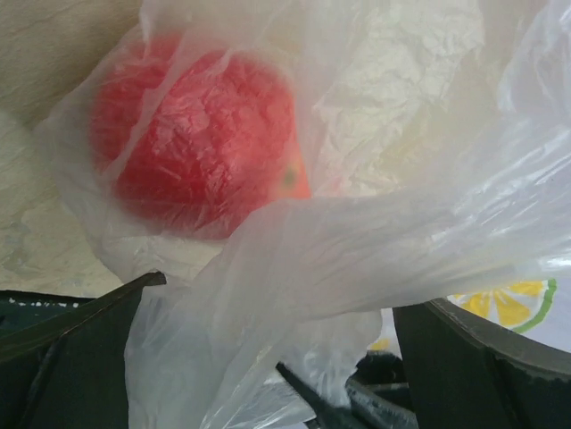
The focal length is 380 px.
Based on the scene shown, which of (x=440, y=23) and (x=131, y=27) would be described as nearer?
(x=131, y=27)

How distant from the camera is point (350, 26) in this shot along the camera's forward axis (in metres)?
0.160

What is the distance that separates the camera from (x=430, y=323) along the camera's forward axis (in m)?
0.106

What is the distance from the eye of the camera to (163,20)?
0.143m

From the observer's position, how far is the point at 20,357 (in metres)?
0.071

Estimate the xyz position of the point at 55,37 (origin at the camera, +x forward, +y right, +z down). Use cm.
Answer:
(13.2, -7.8, -6.0)

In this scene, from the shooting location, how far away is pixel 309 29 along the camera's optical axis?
0.155 m

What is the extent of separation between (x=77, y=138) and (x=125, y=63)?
3.5 centimetres

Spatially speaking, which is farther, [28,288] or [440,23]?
[28,288]

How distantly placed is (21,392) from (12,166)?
11.3 cm

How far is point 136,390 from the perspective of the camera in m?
0.122

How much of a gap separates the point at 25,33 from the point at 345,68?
0.386 ft

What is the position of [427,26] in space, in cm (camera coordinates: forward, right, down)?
(17.1, 6.5, -8.5)

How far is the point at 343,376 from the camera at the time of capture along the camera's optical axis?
14.6cm

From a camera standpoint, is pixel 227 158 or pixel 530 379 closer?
pixel 530 379

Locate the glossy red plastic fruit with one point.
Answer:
(191,142)

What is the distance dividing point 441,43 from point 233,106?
0.103 m

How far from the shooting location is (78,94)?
0.478ft
